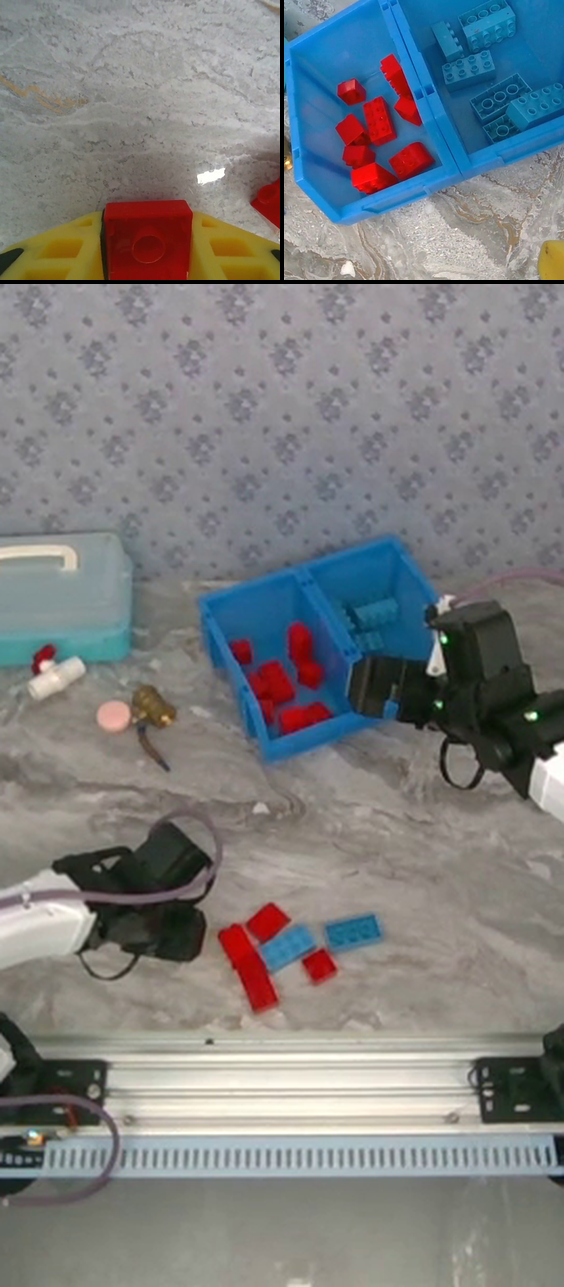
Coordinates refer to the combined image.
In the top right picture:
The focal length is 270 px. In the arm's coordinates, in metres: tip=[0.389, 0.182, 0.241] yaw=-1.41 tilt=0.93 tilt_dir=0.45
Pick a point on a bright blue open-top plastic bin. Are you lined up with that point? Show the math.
Bright blue open-top plastic bin: pixel (541, 138)
Where the gripper would land if lowered straight down: (485, 270)
Gap right in the image ≈ 0.074 m
Gap up in the image ≈ 0.112 m
Image right, in the arm's axes = (cos(yaw), sin(yaw)) = (cos(-1.41), sin(-1.41)) = (0.160, -0.987)
Image up, in the arm's axes = (-sin(yaw), cos(yaw)) = (0.987, 0.160)
Move = gap right × image right + gap up × image up = 0.074 × (0.160, -0.987) + 0.112 × (0.987, 0.160) = (0.122, -0.055) m
New position = tip + move = (0.389, 0.182) + (0.122, -0.055) = (0.511, 0.127) m
Length of the move = √(0.122² + (-0.055)²) = 0.134 m
Lined up (within 0.02 m)? 0.134 ≥ 0.02, so no
